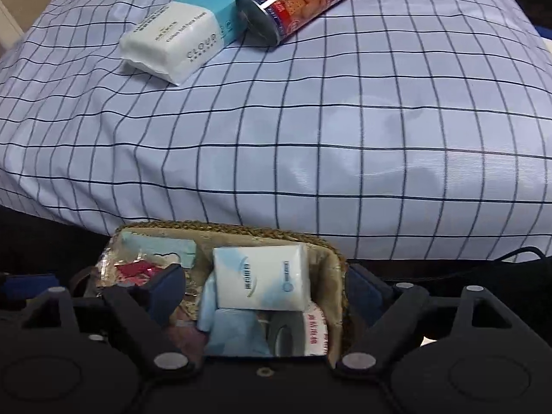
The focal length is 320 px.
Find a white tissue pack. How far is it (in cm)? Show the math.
Pixel: (269, 279)
Edges: (260, 246), (263, 310)
Apparent size = √((263 - 260)² + (310 - 246)²) = 64 px
Physical size ≈ 5.1 cm
Distance = focal length × physical size / apparent size = 320 × 5.1 / 64 = 25.5 cm
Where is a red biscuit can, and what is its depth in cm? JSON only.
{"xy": [276, 7], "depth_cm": 29.6}
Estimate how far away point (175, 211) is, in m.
0.302
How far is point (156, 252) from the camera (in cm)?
28.7
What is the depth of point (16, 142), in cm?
34.1
